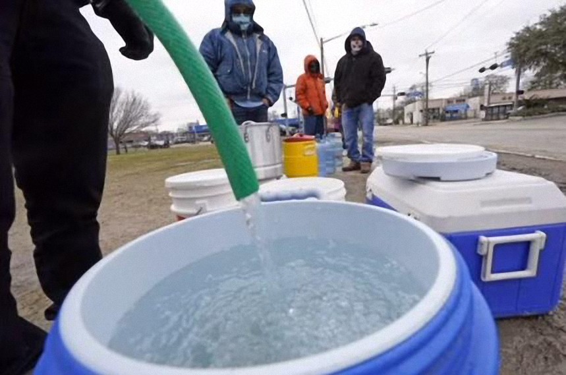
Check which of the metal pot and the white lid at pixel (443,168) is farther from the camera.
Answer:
the metal pot
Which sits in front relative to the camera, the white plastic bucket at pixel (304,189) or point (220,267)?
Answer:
point (220,267)
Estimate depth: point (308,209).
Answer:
1.098 m
